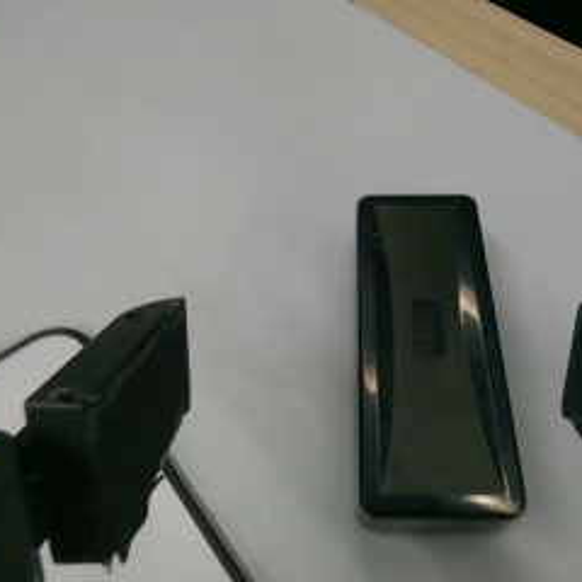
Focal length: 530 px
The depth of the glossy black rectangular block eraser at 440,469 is 0.16 meters.
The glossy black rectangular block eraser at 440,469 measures 0.05 meters across.
